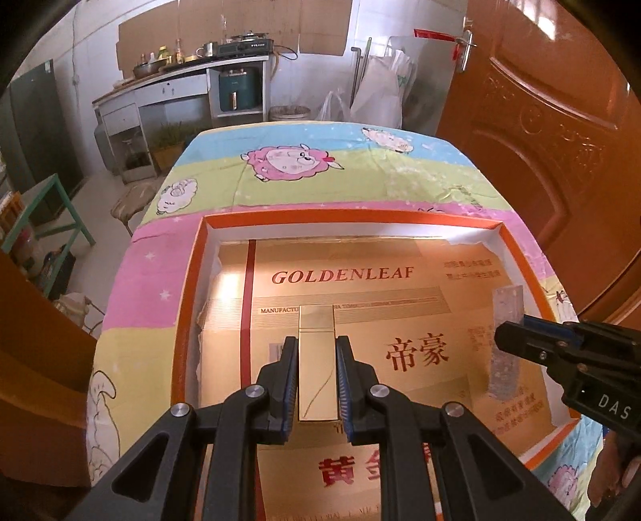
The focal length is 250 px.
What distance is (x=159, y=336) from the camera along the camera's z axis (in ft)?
0.488

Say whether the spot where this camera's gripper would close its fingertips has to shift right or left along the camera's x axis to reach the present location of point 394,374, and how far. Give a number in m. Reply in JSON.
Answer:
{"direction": "right", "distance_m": 0.049}

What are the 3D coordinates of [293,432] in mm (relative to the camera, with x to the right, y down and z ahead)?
(-14, 89, 123)

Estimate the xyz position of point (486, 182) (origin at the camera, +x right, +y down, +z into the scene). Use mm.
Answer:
(307, -178, 346)

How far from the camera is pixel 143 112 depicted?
98.7 centimetres

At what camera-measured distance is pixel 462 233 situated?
0.715ft

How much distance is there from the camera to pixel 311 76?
1.313 metres

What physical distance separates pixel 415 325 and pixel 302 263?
0.099m

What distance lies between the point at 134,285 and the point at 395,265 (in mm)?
227

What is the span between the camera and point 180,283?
17.6 centimetres

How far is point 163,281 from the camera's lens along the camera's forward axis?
0.175 m

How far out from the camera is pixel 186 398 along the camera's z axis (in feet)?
0.378

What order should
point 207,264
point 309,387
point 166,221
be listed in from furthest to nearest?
1. point 166,221
2. point 207,264
3. point 309,387

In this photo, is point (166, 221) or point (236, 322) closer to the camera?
point (236, 322)

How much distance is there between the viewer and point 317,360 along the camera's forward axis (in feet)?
0.355

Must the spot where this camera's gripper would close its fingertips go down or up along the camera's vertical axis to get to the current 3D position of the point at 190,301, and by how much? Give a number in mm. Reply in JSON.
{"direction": "up", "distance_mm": 21}

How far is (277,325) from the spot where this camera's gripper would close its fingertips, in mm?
41

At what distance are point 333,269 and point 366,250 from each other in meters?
0.037

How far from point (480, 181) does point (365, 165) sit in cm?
22.6

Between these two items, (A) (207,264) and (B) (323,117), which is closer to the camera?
(A) (207,264)

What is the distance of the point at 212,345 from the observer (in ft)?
0.488

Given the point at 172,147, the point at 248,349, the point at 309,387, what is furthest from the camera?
the point at 172,147

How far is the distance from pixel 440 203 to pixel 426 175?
7.0 centimetres

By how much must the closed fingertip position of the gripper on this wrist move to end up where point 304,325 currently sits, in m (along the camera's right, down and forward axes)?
(-0.007, -0.013, -0.012)

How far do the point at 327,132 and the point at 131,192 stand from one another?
3.338 feet

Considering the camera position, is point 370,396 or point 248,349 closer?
point 370,396

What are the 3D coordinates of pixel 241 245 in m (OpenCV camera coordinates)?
(-0.065, -0.030, 0.200)
